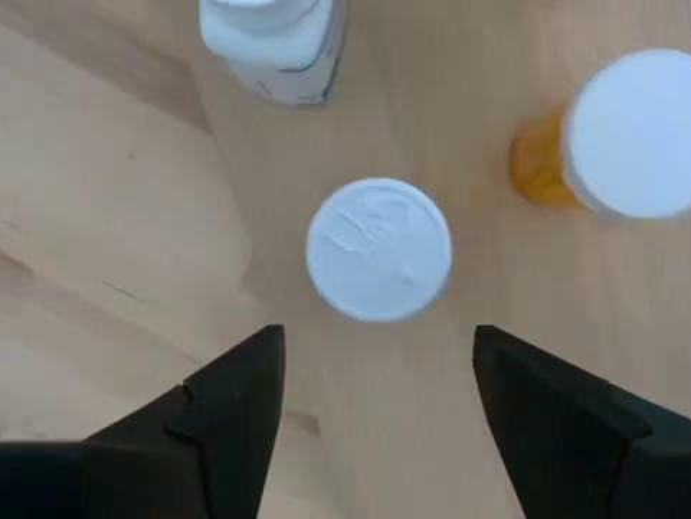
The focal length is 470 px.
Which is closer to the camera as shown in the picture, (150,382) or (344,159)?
(344,159)

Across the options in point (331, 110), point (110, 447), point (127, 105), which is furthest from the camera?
point (127, 105)

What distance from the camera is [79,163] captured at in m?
0.247

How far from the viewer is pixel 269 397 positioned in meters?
0.088

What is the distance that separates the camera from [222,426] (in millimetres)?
64

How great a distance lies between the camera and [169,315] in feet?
0.830

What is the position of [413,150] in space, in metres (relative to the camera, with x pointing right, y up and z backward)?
(0.028, 0.045, -0.194)

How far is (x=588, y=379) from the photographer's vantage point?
7.7cm

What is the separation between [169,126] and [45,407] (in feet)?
0.573

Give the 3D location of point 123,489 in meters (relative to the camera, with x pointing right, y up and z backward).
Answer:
(-0.020, -0.020, -0.040)

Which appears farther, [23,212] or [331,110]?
[23,212]

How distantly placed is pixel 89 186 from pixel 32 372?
0.367 feet

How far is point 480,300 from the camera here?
0.650 ft

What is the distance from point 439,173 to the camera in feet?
0.638

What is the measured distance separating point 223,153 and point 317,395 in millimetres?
113

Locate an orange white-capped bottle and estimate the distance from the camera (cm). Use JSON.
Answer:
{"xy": [632, 140], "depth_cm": 12.7}

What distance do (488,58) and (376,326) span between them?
12.0 cm

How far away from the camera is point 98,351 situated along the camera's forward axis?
25.7 cm
